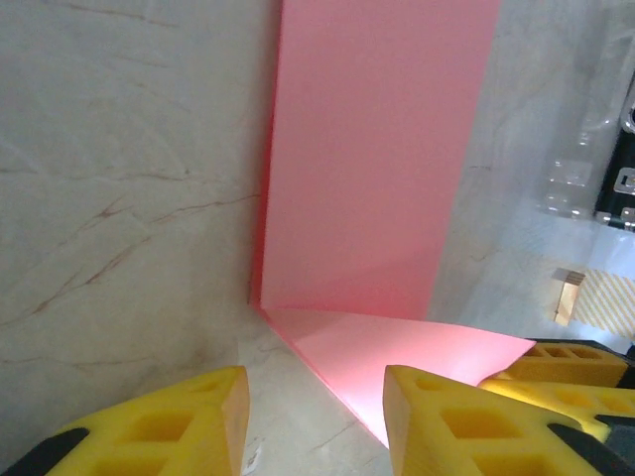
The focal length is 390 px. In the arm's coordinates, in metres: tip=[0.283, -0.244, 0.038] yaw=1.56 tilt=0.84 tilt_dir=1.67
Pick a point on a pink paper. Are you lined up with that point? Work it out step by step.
Pink paper: pixel (380, 76)
Where the gripper would land if lowered vertically: (258, 350)
Error right in the image: about 0.046 m
Error up in the image: about 0.069 m
Image right, in the arm's axes = (cos(yaw), sin(yaw)) = (cos(1.56), sin(1.56)) = (0.011, 1.000)
Image up, in the arm's axes = (-sin(yaw), cos(yaw)) = (-1.000, 0.011)
Move = error right * image right + error up * image up = 0.046 * (0.011, 1.000) + 0.069 * (-1.000, 0.011) = (-0.068, 0.047) m
New position = tip + move = (0.283, -0.244) + (-0.068, 0.047) = (0.215, -0.197) m
Length of the move = sqrt((-0.068)^2 + 0.047^2) = 0.083 m
Lined up (within 0.02 m)? 0.083 >= 0.02, so no
